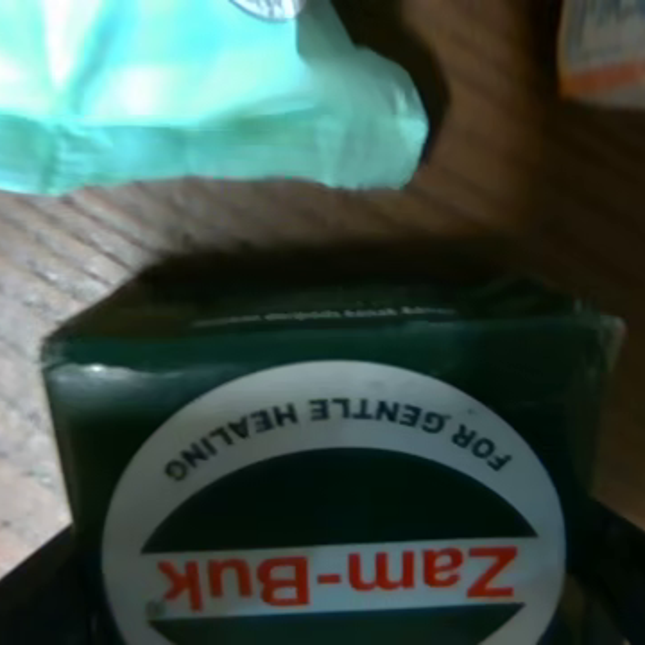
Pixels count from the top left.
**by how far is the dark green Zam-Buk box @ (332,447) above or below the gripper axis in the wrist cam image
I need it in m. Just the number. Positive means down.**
-0.032

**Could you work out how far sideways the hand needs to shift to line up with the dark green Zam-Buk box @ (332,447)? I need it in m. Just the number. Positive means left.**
-0.003

